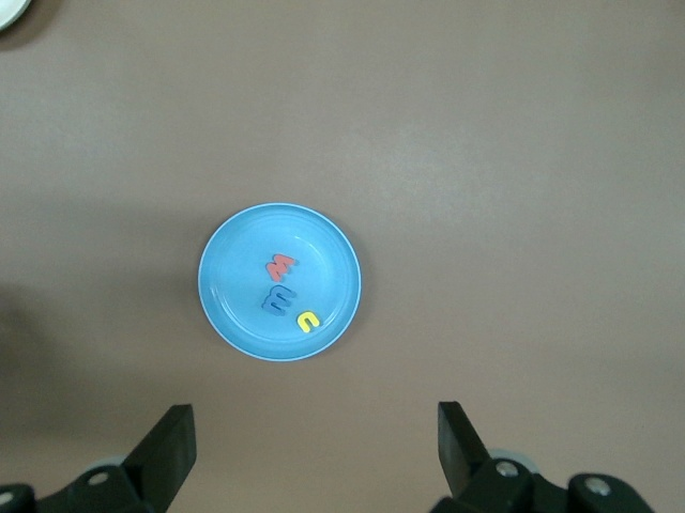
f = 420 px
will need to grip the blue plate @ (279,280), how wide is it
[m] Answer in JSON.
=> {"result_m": 0.198}
